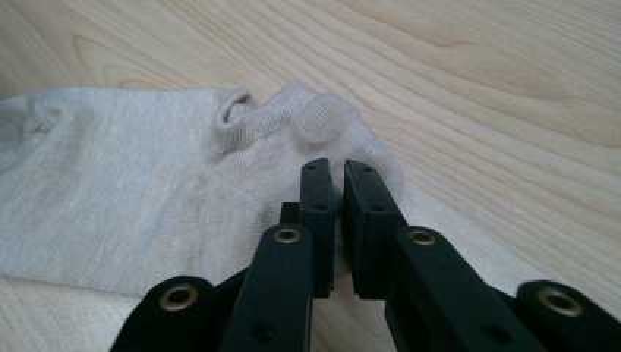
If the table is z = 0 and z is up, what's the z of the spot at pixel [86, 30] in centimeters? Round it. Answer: 0
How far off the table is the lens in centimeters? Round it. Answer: 11
